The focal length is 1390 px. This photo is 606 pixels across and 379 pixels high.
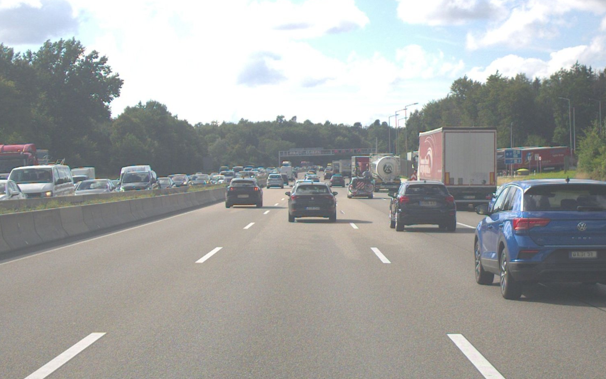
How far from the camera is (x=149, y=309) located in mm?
16480

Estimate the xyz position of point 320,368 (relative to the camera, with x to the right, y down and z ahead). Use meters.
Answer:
(0.14, 1.46, 11.46)

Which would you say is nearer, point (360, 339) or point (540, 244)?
point (360, 339)

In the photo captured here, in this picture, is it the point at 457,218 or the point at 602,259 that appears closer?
the point at 602,259

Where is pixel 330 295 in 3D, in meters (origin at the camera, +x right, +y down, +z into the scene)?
(0.36, 1.40, 18.53)

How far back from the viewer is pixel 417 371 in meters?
11.2

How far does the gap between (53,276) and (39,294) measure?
10.8 feet

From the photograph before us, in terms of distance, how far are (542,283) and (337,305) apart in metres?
2.57

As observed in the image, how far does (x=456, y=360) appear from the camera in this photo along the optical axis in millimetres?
11855

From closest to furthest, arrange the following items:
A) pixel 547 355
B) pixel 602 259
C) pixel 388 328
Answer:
pixel 547 355
pixel 388 328
pixel 602 259

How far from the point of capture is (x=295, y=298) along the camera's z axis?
18119 millimetres

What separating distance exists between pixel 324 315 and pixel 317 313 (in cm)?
30

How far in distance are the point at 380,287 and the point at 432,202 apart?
65.2ft

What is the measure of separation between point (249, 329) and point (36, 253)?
49.2 feet

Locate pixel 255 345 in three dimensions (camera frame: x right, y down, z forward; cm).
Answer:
(-44, 144, 1289)

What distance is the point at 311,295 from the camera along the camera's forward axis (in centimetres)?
1861

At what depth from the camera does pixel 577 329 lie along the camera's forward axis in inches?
562

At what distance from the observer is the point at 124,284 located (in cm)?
2034

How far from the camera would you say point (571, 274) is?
52.2 feet

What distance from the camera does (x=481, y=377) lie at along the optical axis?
10.8 m

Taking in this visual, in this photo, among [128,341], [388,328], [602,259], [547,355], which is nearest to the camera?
[547,355]

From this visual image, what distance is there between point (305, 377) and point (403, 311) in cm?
570
